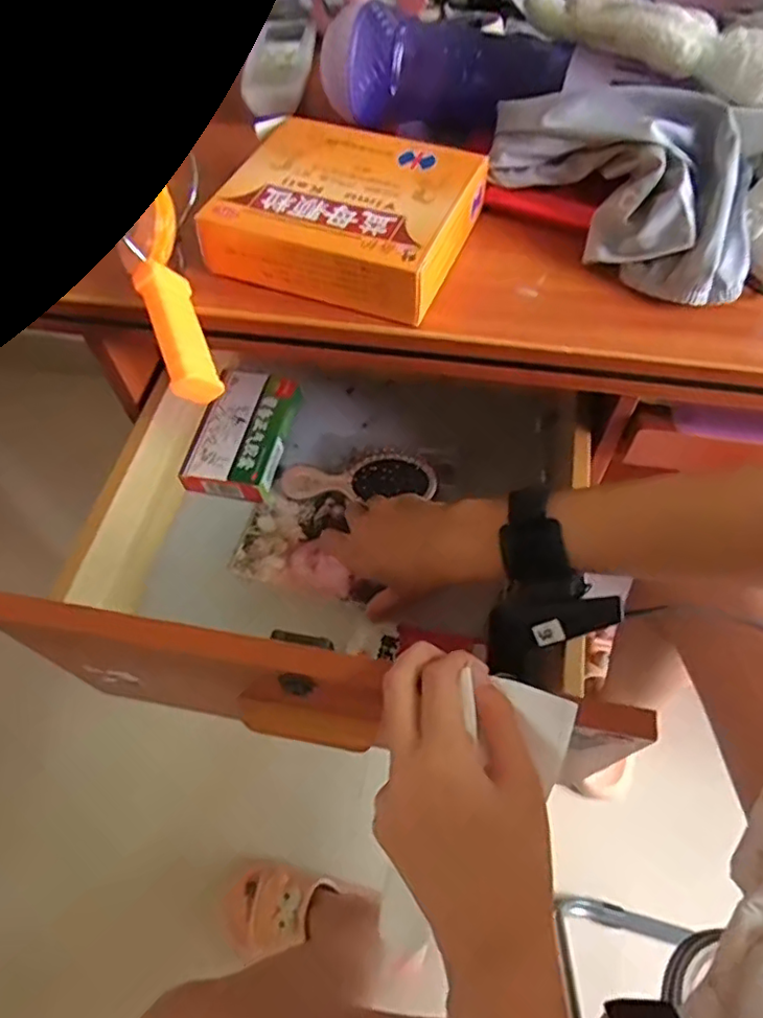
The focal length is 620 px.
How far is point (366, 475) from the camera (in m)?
0.526
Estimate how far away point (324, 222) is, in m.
0.371
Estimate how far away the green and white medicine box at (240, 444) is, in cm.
57.3
